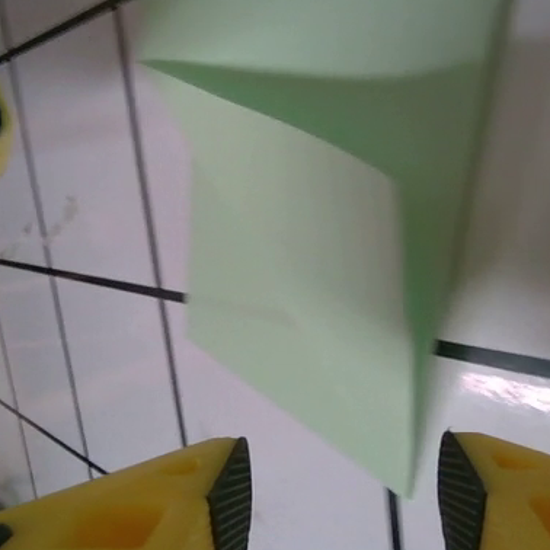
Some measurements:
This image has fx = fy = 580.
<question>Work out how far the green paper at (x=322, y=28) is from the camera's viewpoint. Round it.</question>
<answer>0.13 m</answer>
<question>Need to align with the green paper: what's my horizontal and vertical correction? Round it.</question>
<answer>0.00 m left, then 0.06 m up</answer>
